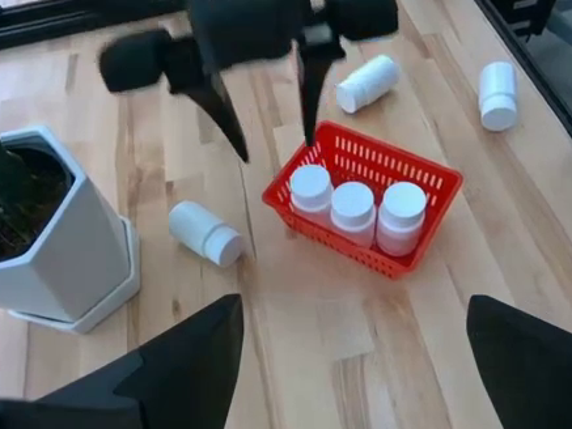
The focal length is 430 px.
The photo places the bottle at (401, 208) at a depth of 351 millimetres.
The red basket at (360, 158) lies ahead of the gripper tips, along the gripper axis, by 343 millimetres.
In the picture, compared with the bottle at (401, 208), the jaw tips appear lower.
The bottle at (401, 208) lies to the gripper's right.
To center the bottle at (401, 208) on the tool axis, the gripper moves 57 millimetres right and 40 millimetres down.
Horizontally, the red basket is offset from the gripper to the right.
